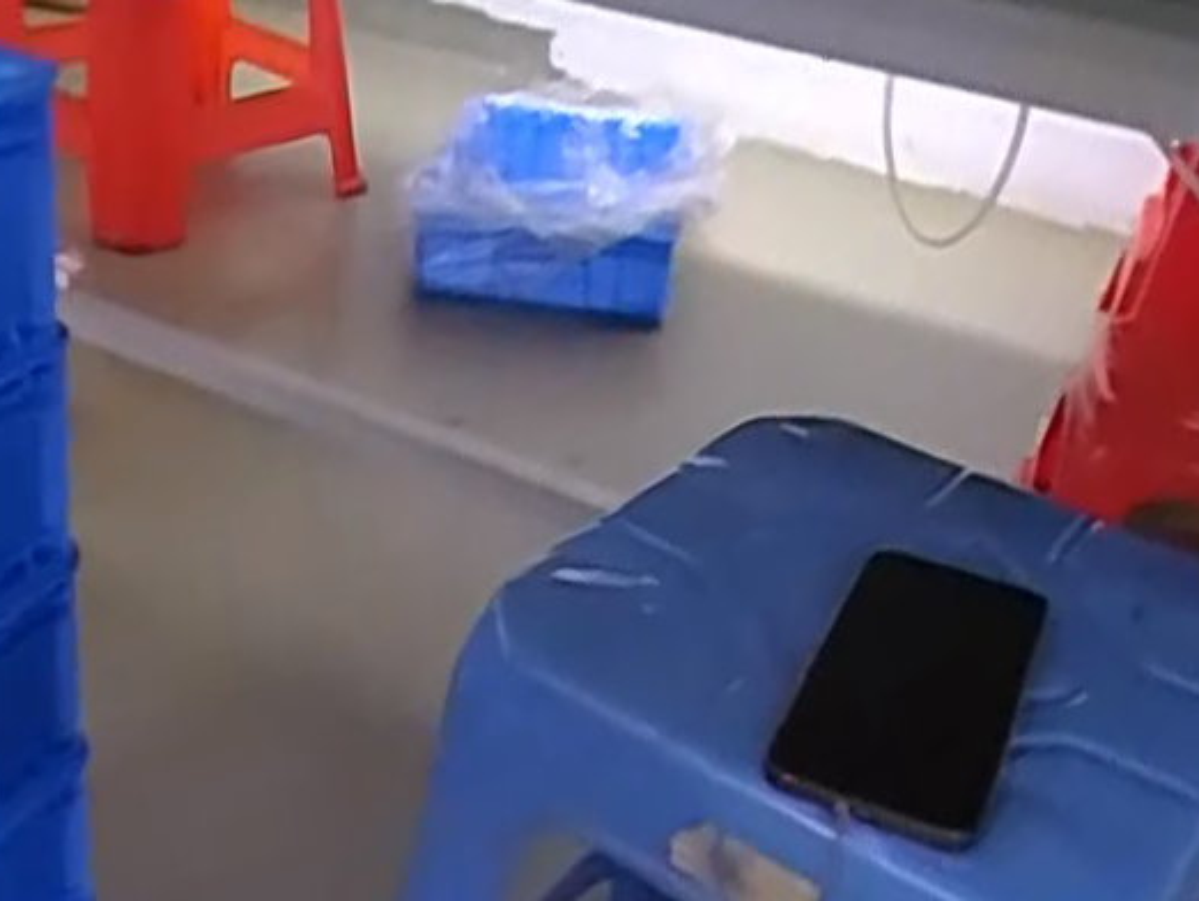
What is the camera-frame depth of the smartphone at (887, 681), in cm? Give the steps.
Edges: (950, 565), (864, 821)
Physical size across the line of sight ≈ 10.1 cm
Apparent size = √((950 − 864)² + (821 − 565)²) = 270 px
Focal length ≈ 1590 px
Distance = focal length × physical size ÷ apparent size = 1590 × 10.1 ÷ 270 = 59.5 cm
